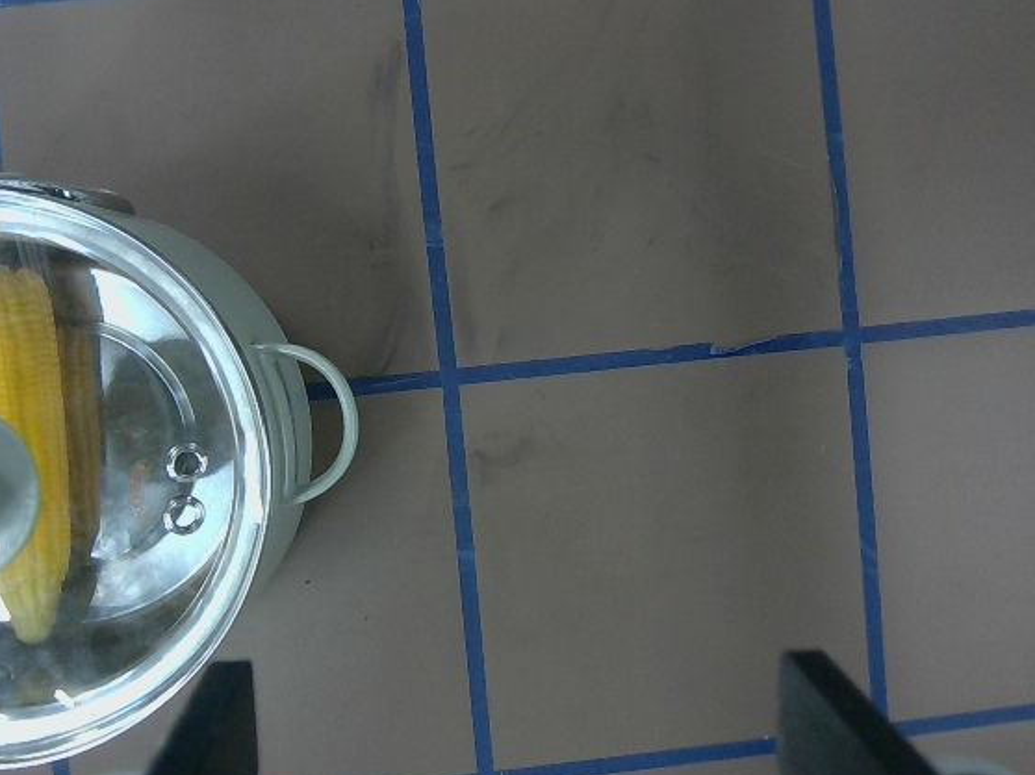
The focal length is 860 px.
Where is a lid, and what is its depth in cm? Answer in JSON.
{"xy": [164, 653], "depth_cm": 37.7}
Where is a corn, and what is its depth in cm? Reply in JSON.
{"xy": [6, 392], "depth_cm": 39.8}
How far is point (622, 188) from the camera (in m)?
0.50
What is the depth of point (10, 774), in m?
0.50
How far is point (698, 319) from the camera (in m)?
0.51
